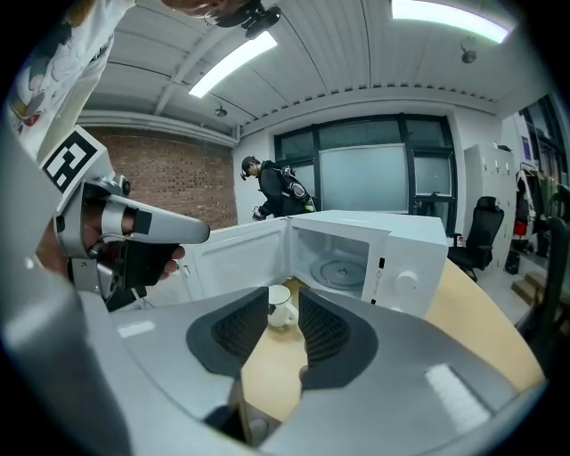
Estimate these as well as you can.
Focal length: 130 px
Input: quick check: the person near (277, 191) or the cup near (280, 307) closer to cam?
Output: The cup.
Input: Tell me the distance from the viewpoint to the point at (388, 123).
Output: 1.66m.
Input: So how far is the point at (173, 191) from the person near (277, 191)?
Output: 2.18m.
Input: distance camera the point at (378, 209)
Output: 2.05m.
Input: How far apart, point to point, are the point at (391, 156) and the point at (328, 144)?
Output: 1.15m.
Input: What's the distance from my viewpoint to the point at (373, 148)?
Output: 1.88m.
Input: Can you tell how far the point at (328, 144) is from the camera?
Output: 2.30m.
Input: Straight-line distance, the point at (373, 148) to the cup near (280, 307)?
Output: 2.65m.
